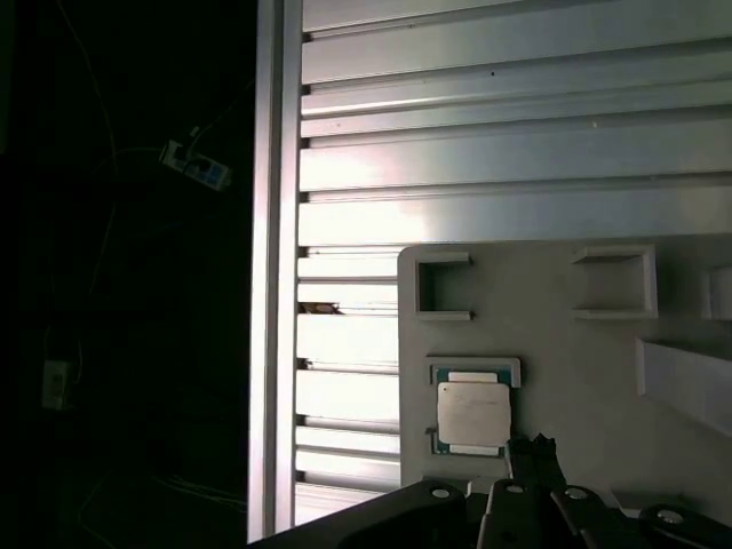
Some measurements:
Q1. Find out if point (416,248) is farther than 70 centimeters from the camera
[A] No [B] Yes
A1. [A] No

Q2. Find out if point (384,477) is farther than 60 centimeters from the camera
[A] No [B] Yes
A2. [A] No

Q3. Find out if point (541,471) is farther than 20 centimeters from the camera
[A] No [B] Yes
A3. [A] No

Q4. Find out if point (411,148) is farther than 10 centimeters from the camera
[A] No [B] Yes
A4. [B] Yes

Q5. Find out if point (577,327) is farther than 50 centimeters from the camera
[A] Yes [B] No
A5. [B] No

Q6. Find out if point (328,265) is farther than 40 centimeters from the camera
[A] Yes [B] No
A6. [B] No

